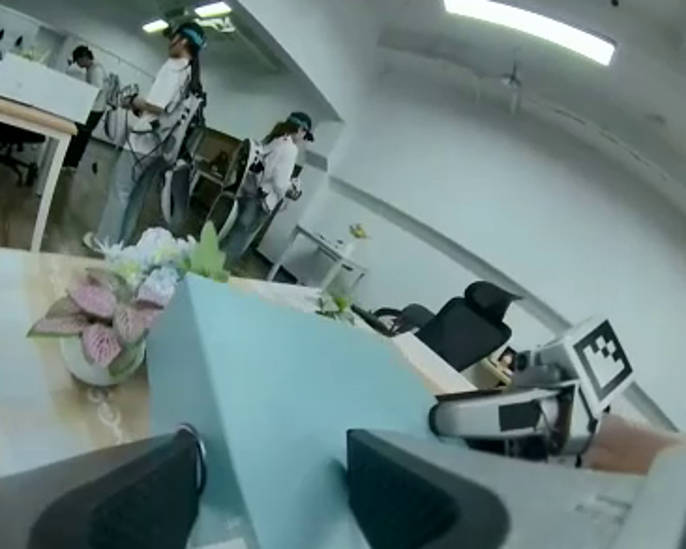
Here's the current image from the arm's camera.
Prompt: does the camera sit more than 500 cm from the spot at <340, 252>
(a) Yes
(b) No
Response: (b)

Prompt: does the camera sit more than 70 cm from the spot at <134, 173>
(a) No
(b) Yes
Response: (b)

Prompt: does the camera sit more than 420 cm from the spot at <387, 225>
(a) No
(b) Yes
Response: (a)

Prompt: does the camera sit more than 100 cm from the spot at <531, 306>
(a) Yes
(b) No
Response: (a)

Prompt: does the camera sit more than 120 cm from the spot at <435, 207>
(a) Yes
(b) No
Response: (a)

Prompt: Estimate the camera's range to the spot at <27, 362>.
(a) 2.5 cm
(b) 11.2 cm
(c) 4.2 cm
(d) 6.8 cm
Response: (b)

